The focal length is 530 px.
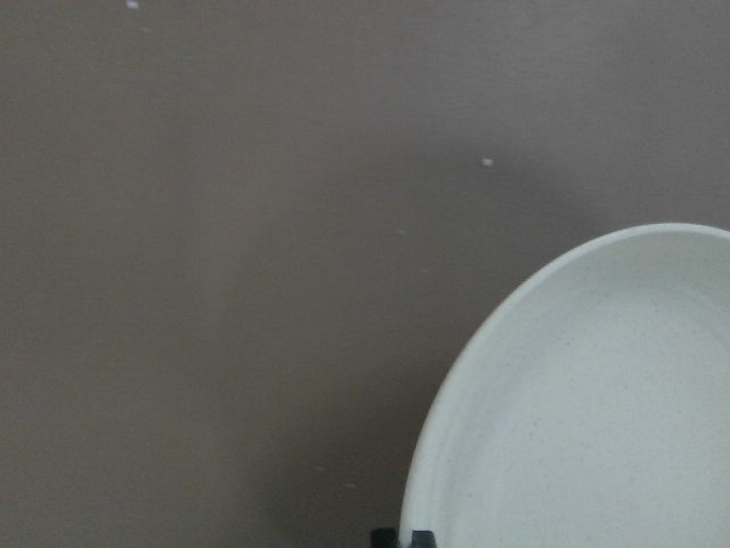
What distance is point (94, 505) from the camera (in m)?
0.196

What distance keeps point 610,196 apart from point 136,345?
0.222 m

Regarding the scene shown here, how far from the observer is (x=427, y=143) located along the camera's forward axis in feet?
0.780

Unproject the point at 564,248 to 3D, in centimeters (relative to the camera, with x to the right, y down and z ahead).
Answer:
(9.3, -1.4, 25.0)

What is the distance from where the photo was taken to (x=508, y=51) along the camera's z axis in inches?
9.77

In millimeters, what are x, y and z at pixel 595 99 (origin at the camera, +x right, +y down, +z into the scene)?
(111, -86, 256)

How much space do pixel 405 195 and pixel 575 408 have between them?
111 millimetres

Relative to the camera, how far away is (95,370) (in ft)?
0.658

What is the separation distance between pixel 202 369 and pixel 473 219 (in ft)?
0.434

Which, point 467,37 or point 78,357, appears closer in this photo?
point 78,357

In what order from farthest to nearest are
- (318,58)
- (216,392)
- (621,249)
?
(318,58) → (216,392) → (621,249)

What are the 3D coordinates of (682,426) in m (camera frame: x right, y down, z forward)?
(0.128, 0.060, 0.213)

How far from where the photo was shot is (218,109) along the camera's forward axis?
218 mm

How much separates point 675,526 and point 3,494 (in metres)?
0.256

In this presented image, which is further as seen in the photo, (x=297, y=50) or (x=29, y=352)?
(x=297, y=50)

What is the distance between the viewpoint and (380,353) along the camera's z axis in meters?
0.223

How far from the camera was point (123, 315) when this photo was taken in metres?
0.205

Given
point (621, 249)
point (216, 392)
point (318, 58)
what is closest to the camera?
point (621, 249)

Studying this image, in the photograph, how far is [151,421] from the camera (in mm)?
202

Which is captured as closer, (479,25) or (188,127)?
(188,127)

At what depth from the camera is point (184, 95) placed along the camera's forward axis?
21.6 cm

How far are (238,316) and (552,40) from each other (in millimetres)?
195

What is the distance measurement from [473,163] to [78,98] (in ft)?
0.545
